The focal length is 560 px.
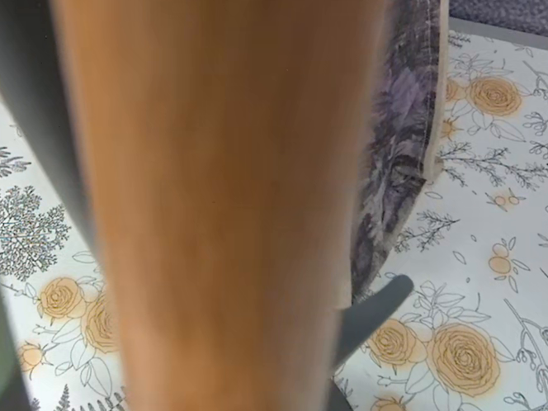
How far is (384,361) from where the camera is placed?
0.36 metres

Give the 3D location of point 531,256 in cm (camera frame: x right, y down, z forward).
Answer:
(16.5, 2.7, 39.7)

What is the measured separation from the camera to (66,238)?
0.40 meters

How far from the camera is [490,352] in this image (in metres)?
0.36

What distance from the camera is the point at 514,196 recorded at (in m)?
0.42

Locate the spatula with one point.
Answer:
(222, 55)

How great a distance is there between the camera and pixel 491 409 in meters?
0.35

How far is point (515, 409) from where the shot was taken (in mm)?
350

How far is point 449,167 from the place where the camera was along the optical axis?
43.1cm

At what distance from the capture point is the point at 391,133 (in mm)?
362
